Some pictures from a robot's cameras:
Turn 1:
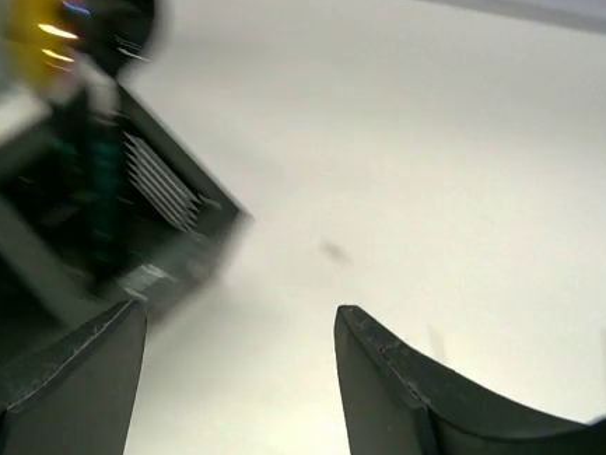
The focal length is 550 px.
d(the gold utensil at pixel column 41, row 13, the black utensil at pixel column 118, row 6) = 3 cm
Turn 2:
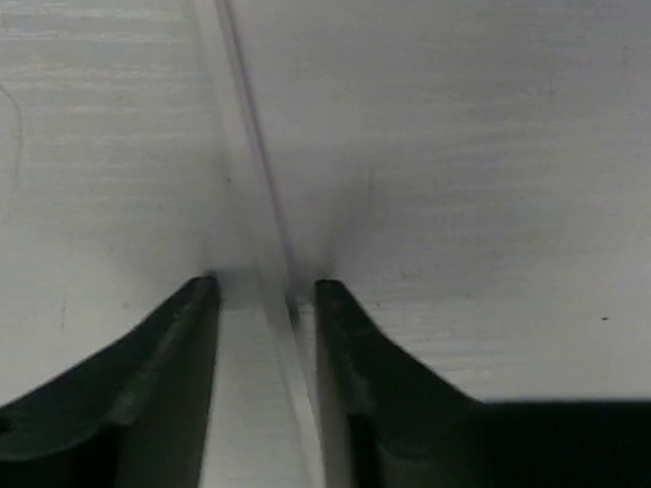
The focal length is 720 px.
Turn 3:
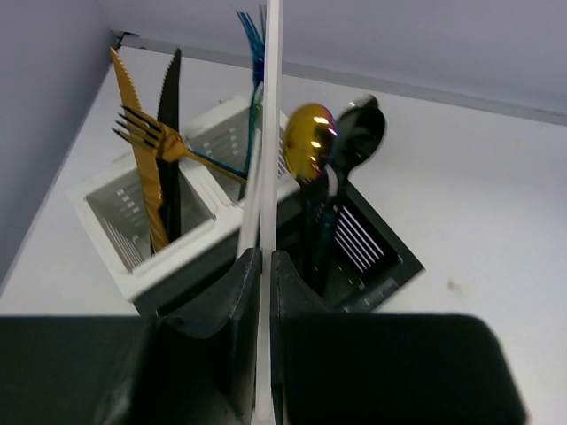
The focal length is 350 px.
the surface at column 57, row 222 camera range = 39 cm
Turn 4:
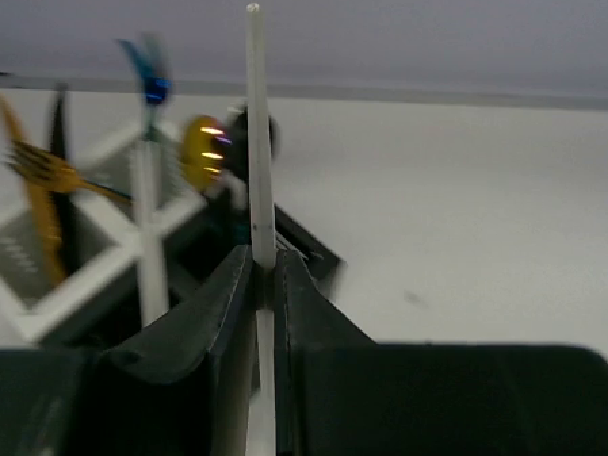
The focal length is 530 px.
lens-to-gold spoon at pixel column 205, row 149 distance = 36 cm
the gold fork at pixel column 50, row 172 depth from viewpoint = 38 cm
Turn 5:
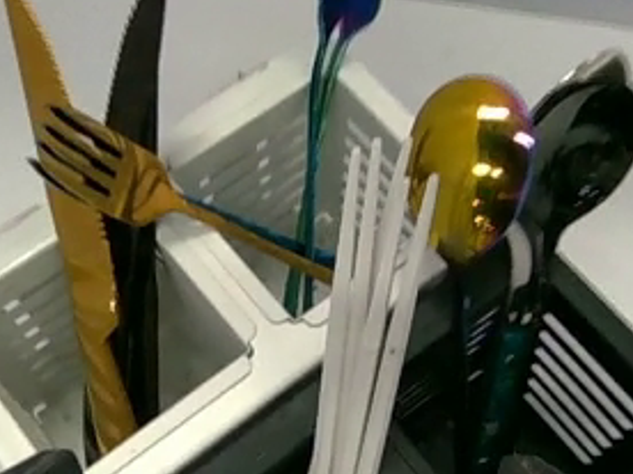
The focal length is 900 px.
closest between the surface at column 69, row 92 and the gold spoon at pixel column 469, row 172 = the gold spoon at pixel column 469, row 172
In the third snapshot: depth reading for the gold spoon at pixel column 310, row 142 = 24 cm
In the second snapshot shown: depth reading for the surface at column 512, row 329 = 16 cm
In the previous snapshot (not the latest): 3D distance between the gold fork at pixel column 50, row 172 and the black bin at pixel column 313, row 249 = 20 cm
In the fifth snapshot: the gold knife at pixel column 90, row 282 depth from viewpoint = 31 cm
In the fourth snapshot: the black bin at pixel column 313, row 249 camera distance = 40 cm
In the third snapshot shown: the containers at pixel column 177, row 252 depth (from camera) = 25 cm
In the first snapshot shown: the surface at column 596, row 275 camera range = 48 cm
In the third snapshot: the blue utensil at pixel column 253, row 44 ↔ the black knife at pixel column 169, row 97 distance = 8 cm
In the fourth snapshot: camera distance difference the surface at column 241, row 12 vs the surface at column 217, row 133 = 22 cm
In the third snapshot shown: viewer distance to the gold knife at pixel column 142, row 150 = 26 cm
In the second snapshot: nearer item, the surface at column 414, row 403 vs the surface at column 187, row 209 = the surface at column 414, row 403
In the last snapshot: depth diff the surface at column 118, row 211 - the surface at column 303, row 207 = -8 cm
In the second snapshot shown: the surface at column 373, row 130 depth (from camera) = 13 cm
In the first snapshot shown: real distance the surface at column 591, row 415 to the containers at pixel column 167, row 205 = 36 cm
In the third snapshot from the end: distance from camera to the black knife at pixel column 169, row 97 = 25 cm
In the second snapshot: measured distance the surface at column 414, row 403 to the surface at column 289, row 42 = 7 cm
